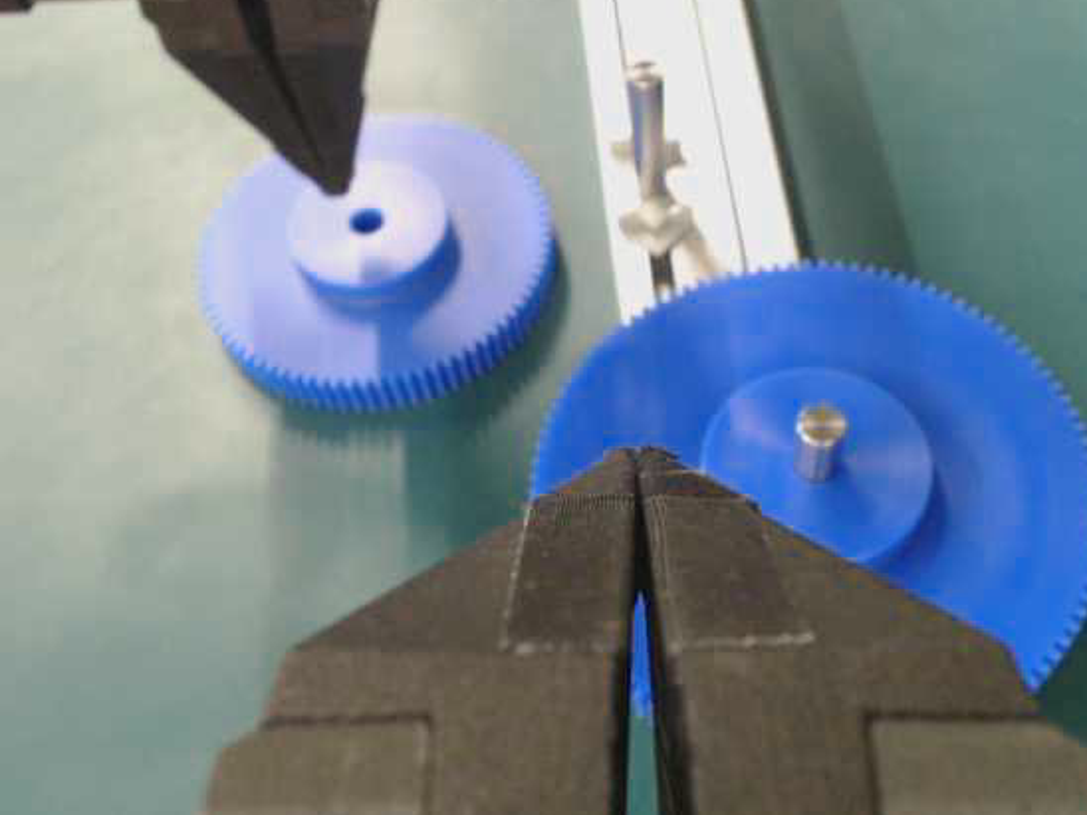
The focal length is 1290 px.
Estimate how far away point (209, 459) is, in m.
0.431
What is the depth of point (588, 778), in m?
0.083
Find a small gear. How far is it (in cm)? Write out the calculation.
Pixel: (377, 296)
Endpoints: (214, 330), (546, 204)
Span in pixels = √((546 − 214)² + (330 − 204)²) = 355 px
Actual span ≈ 12.1 cm
Distance = focal length × actual span / span in pixels = 1290 × 12.1 / 355 = 44.0 cm
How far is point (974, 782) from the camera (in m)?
0.079
